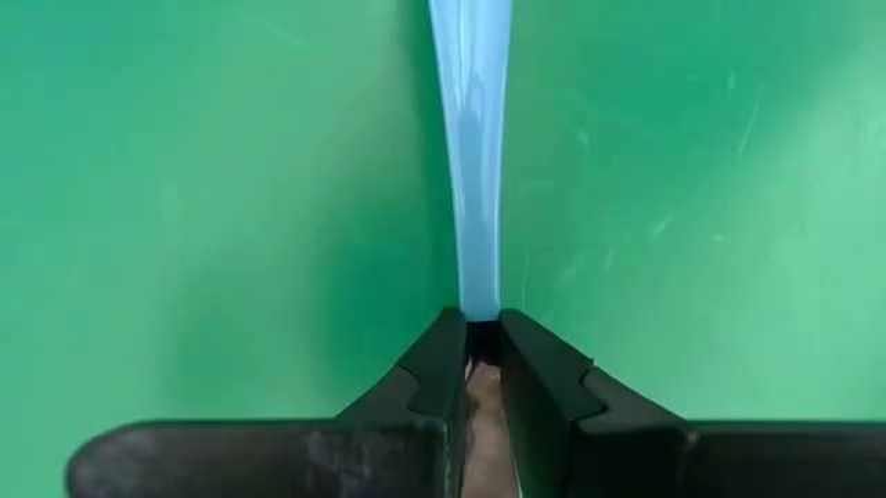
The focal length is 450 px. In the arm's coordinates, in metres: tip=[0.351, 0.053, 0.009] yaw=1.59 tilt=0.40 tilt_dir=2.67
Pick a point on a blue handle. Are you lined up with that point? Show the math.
Blue handle: pixel (482, 307)
Where the gripper would land: (475, 323)
Error right in the picture ≈ -0.002 m
Error up in the picture ≈ 0.005 m
Picture right, in the arm's axes = (cos(yaw), sin(yaw)) = (cos(1.59), sin(1.59)) = (-0.019, 1.000)
Picture up, in the arm's axes = (-sin(yaw), cos(yaw)) = (-1.000, -0.019)
Move = error right × picture right + error up × picture up = -0.002 × (-0.019, 1.000) + 0.005 × (-1.000, -0.019) = (-0.005, -0.002) m
Goal = tip + move = (0.351, 0.053) + (-0.005, -0.002) = (0.346, 0.051) m
Length of the move = √((-0.005)² + (-0.002)²) = 0.005 m
Lined up (within 0.02 m)? 0.005 < 0.02, so yes
